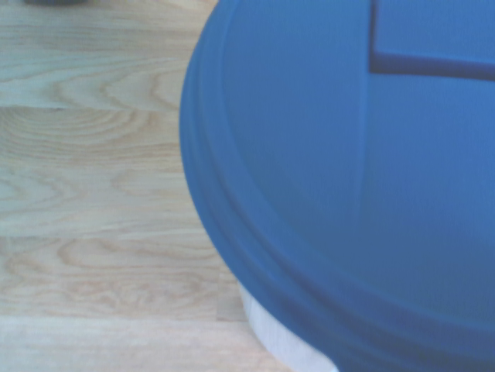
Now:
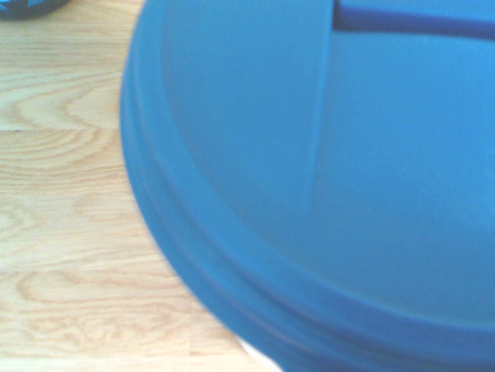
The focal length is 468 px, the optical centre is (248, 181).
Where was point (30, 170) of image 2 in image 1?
[71, 146]
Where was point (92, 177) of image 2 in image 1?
[128, 155]
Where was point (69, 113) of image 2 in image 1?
[108, 95]
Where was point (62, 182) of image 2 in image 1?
[100, 158]
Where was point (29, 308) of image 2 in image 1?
[69, 272]
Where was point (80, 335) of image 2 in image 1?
[116, 298]
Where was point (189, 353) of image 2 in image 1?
[216, 319]
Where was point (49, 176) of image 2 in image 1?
[89, 152]
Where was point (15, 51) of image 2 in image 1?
[57, 34]
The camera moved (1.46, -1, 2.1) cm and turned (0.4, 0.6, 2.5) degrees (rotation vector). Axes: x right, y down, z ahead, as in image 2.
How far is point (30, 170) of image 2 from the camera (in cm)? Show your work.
In image 1: (71, 146)
Lens distortion: small
Without the rotation = (71, 146) rotated by (-0.4, -0.6, -2.5) degrees = (64, 157)
Shift in x = 64 − 30 = 34 px
Pixels from centre = 64 − 248 = -184 px
Depth = (focal length × move right − pixels from centre × move ahead) / shift = (468 × 1.46 − (-184) × 2.1) / 34 = (683.28 − (-386.4)) / 34 = 1069.68 / 34 = 31.5 cm
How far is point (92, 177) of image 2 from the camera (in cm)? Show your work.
In image 1: (128, 155)
Lens distortion: small
Without the rotation = (128, 155) rotated by (-0.4, -0.6, -2.5) degrees = (122, 164)
Shift in x = 122 − 92 = 30 px
Pixels from centre = 122 − 248 = -126 px
Depth = (focal length × move right − pixels from centre × move ahead) / shift = (468 × 1.46 − (-126) × 2.1) / 30 = (683.28 − (-264.6)) / 30 = 947.88 / 30 = 31.6 cm
